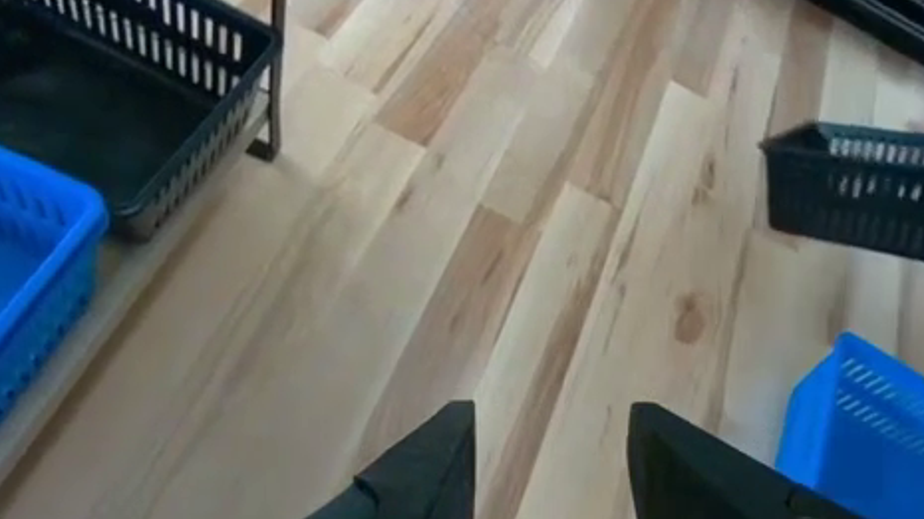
Where's the blue basket @ (891,446) relative to the claw, left or right? Answer: right
Do we move right or left to line up with the black basket @ (74,56)? Answer: left
gripper pushed 8.2 inches where it points... still short of the blue basket @ (891,446)? Reply YES or NO. Answer: YES.
Along the viewing direction, how far away is the black basket @ (74,56), in inches? Answer: 12.6
The black basket @ (74,56): how far above or below the gripper axis, as the wrist camera sees it, in inches? Use signs: + is up. Answer: +2.8
